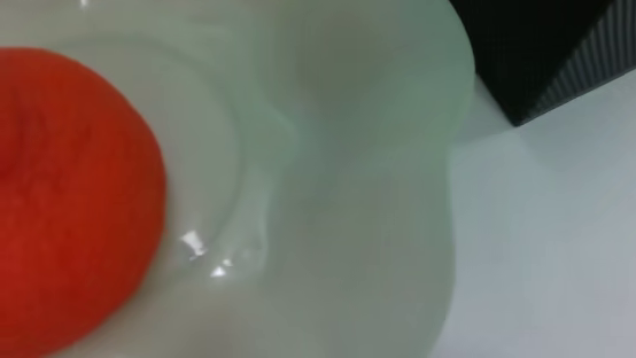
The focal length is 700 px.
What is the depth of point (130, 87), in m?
0.236
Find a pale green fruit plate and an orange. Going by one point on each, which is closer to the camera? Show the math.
Pale green fruit plate: pixel (367, 95), depth ≈ 22.2 cm
Orange: pixel (63, 232), depth ≈ 16.6 cm
Depths: 16.6 < 22.2
Closer to the camera: orange
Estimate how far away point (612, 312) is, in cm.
22.5
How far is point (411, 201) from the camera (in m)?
0.197
